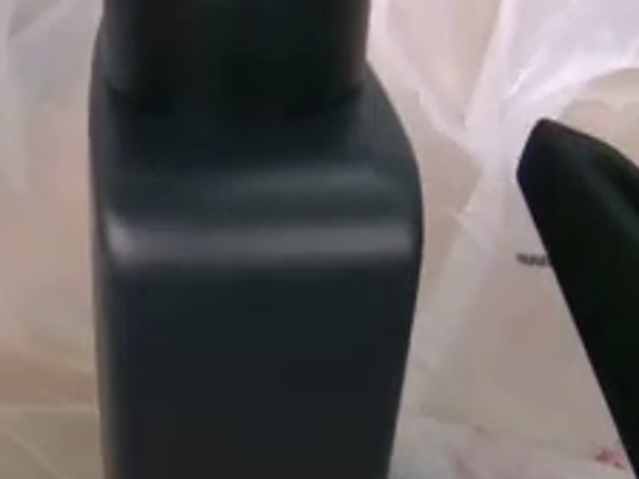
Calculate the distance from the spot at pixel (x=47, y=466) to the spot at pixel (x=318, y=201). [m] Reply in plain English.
Measured in 3D, the distance from the spot at pixel (x=47, y=466) to the spot at pixel (x=318, y=201) is 0.105 meters.
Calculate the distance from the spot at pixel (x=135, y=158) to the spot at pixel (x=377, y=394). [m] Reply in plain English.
Measured in 3D, the distance from the spot at pixel (x=135, y=158) to the spot at pixel (x=377, y=394) is 0.035 meters.
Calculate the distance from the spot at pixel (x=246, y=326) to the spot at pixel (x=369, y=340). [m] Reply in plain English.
Measured in 3D, the distance from the spot at pixel (x=246, y=326) to the spot at pixel (x=369, y=340) is 0.012 meters.
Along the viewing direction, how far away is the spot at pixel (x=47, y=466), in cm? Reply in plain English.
The distance from the camera to the spot at pixel (x=47, y=466) is 17.0 centimeters.
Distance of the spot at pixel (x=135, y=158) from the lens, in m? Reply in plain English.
The estimated depth of the spot at pixel (x=135, y=158) from the camera is 0.091 meters.
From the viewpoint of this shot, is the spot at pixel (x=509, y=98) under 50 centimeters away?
yes
